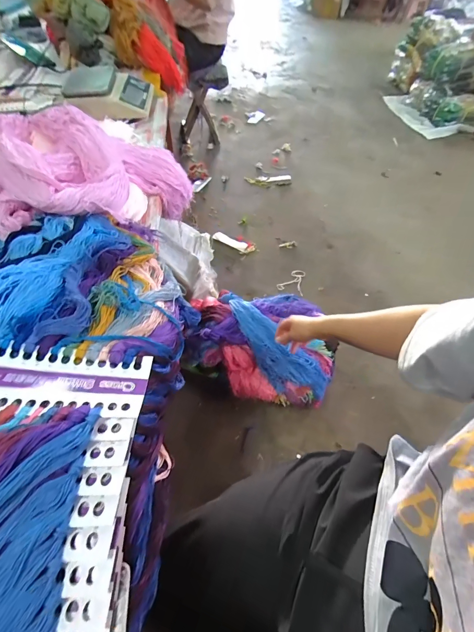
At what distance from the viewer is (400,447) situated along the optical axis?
1.325 ft

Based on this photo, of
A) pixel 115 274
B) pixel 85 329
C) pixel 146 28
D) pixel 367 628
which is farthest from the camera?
pixel 146 28

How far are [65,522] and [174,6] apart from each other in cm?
206.8

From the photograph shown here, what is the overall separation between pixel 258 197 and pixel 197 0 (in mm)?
937

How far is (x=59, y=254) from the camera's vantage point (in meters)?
0.464

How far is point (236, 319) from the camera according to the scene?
905 mm

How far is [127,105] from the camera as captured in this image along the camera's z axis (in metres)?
0.841

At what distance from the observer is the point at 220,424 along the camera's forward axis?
931mm

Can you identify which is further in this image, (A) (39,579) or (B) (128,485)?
(B) (128,485)

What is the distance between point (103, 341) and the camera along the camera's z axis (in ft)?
1.234

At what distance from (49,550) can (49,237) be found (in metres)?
0.402

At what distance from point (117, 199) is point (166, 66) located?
93.6 cm

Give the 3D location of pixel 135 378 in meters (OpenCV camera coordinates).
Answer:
(-0.116, 0.072, 0.356)

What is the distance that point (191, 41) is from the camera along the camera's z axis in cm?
171.6

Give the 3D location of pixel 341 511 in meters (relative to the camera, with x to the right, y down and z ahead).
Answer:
(0.119, 0.221, 0.352)

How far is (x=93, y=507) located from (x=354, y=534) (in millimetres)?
265

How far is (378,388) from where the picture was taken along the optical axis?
3.615ft

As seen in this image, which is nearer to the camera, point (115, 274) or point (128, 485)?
point (128, 485)

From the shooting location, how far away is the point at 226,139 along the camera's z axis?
225.4 cm

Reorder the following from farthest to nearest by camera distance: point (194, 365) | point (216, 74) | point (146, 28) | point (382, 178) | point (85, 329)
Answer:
point (382, 178) → point (216, 74) → point (146, 28) → point (194, 365) → point (85, 329)

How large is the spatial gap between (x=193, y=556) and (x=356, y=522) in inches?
9.00

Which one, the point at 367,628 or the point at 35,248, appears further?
the point at 35,248

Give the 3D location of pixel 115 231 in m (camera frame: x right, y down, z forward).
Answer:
(-0.196, -0.137, 0.502)
